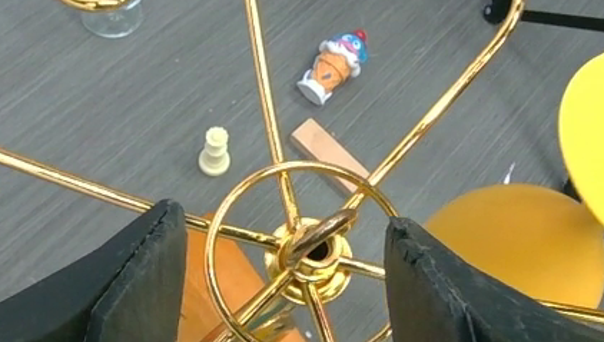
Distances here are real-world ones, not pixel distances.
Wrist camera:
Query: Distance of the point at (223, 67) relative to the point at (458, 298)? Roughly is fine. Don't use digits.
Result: forty-nine centimetres
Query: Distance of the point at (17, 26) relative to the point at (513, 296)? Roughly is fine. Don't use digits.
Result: fifty-four centimetres
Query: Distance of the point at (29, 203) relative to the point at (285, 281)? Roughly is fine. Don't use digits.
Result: thirty-eight centimetres
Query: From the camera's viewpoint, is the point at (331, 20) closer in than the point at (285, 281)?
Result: nope
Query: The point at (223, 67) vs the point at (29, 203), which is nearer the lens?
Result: the point at (29, 203)
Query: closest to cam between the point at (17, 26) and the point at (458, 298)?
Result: the point at (458, 298)
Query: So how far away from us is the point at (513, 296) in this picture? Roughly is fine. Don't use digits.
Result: nine centimetres
